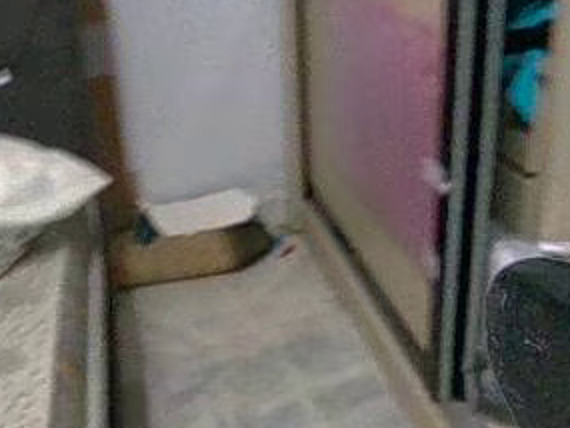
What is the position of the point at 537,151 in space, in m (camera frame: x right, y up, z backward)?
(0.335, 0.084, -1.138)

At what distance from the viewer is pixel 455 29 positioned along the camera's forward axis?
1.045m

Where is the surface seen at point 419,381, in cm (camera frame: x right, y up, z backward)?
(21.1, -26.5, -132.0)

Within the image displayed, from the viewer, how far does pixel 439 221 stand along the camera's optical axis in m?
1.163

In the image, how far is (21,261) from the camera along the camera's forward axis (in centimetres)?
103.6

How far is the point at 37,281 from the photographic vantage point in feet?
3.255

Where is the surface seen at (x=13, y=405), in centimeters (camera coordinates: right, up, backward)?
(-26.7, -18.8, -77.5)

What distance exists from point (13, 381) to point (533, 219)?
0.733 meters

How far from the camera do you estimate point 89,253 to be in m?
1.166

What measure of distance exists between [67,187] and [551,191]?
64.2 centimetres

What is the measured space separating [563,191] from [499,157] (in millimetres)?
113

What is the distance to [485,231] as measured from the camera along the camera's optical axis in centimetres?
113.3

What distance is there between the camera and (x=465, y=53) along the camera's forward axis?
3.417ft

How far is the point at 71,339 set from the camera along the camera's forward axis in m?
0.916

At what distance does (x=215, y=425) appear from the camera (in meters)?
1.301
